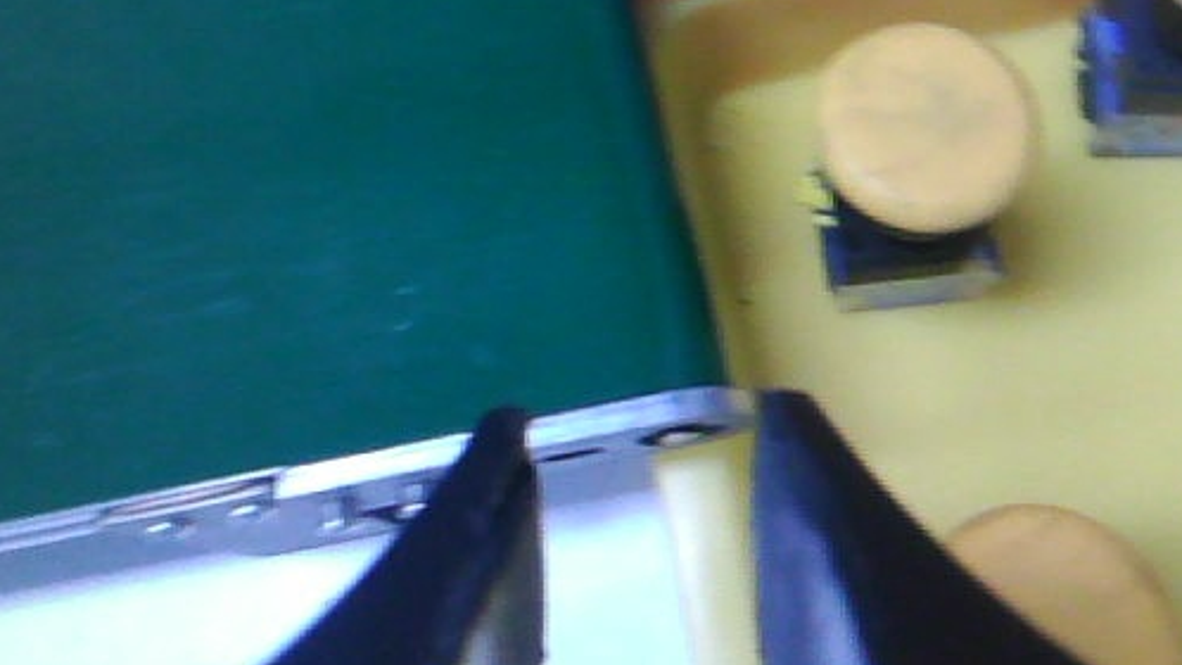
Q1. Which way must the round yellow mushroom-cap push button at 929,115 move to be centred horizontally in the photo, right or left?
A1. Left

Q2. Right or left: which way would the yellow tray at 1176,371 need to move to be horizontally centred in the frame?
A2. Left

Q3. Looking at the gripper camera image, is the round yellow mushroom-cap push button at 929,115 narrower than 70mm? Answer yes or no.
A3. Yes

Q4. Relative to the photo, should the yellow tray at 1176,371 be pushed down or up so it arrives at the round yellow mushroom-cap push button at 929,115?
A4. Up

